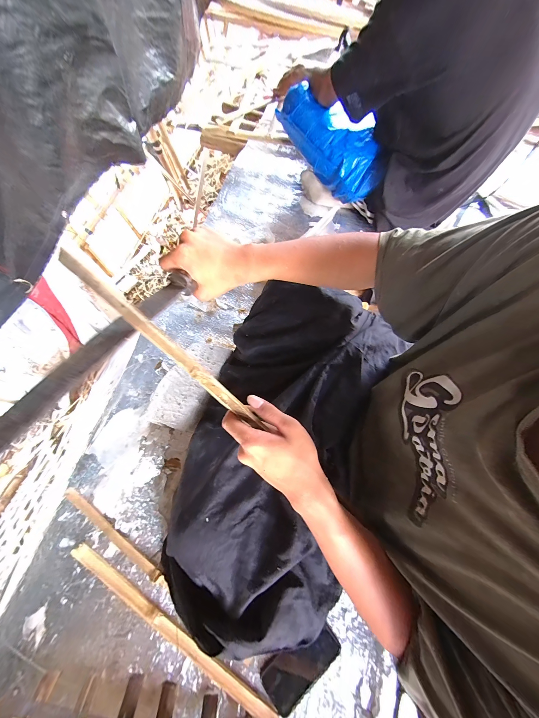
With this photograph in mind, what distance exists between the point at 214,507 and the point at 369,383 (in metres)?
0.347

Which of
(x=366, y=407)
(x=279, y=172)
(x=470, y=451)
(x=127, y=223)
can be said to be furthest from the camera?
(x=127, y=223)

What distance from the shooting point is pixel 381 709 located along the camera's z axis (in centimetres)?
44.4

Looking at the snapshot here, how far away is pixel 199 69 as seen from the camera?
125.8 centimetres

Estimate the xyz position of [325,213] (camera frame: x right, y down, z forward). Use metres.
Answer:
(0.199, -0.520, 0.841)

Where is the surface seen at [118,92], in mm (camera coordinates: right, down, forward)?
(-495, -875, 774)

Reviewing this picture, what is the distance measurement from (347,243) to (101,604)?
0.826m

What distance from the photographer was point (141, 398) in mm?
641

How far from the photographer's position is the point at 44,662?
1.483ft

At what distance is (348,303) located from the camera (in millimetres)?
474

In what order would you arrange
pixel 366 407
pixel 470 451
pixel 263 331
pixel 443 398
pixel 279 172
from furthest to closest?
pixel 279 172 > pixel 263 331 > pixel 366 407 > pixel 443 398 > pixel 470 451

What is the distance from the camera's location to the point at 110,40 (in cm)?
69.1

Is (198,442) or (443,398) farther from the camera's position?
(198,442)

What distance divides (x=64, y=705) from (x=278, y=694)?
38.5cm

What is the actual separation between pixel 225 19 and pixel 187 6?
1.413 ft

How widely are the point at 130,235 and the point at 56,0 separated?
0.825 metres

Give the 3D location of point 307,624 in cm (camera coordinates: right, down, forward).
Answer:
(5.6, 39.0, 34.7)

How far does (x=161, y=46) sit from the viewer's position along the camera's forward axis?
86.5 centimetres

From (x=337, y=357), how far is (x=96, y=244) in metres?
1.323

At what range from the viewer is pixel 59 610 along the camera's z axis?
0.480 metres

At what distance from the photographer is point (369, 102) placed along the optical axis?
57.8 centimetres

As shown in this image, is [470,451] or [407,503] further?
[407,503]

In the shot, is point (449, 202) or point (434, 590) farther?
point (449, 202)
